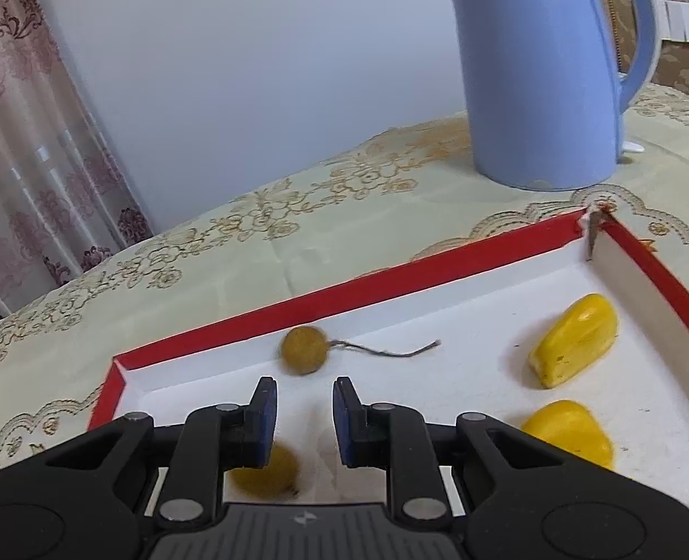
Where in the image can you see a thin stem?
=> (368, 349)
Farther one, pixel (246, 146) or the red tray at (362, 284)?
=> I'd go with pixel (246, 146).
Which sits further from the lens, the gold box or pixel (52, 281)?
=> I'd need a view that shows the gold box, and this one doesn't.
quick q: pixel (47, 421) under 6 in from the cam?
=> no
